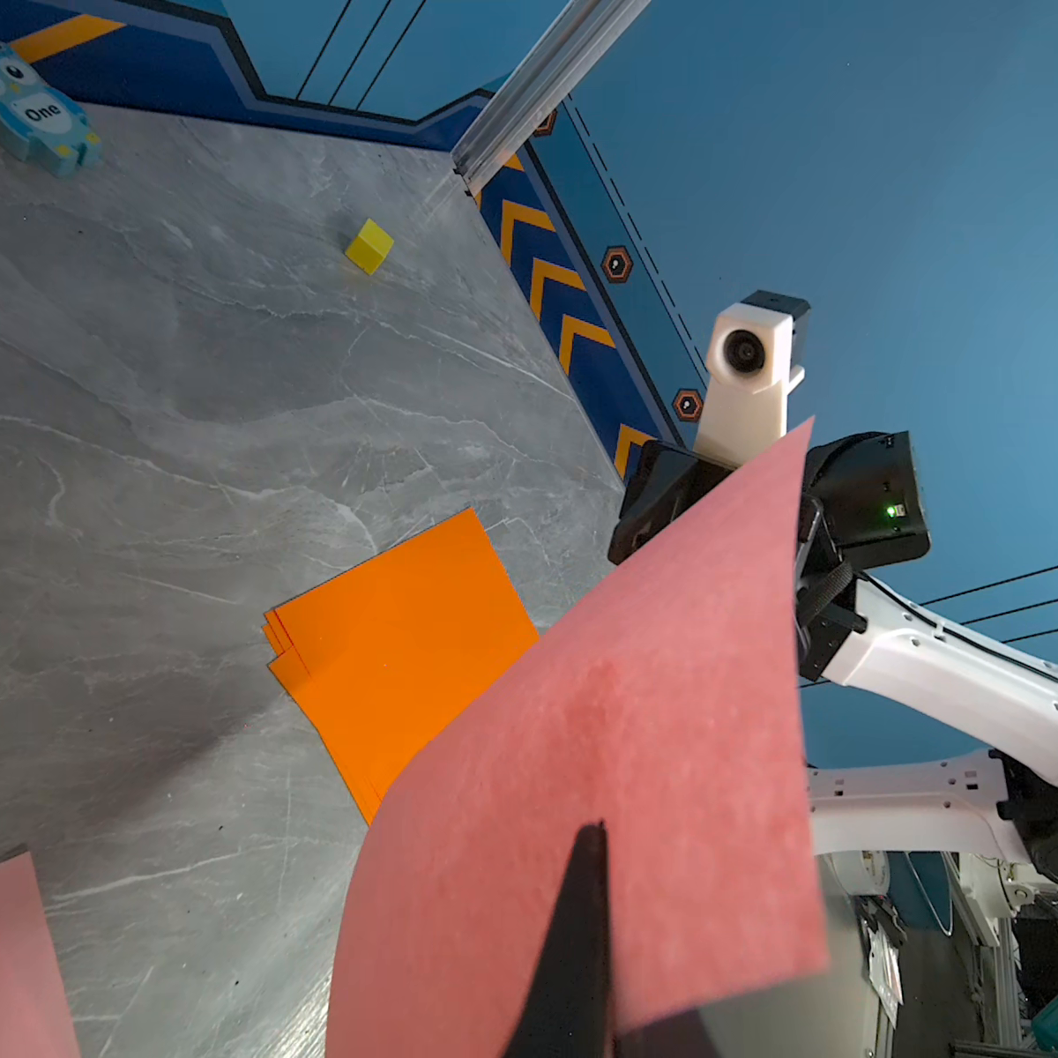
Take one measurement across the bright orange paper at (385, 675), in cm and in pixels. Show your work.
Actual size ≈ 21.4 cm
Edge pixels: (312, 721), (516, 593)
Apparent size = sqrt((516 - 312)^2 + (721 - 593)^2) = 241 px
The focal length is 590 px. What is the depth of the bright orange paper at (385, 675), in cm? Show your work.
Distance from the camera = focal length * actual size / apparent size = 590 * 21.4 / 241 = 52.4 cm
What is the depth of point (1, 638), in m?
0.314
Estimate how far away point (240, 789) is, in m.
0.372
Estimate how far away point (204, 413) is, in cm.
42.9
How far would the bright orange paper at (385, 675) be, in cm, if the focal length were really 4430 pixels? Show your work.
Distance from the camera = focal length * actual size / apparent size = 4430 * 21.4 / 241 = 393.4 cm
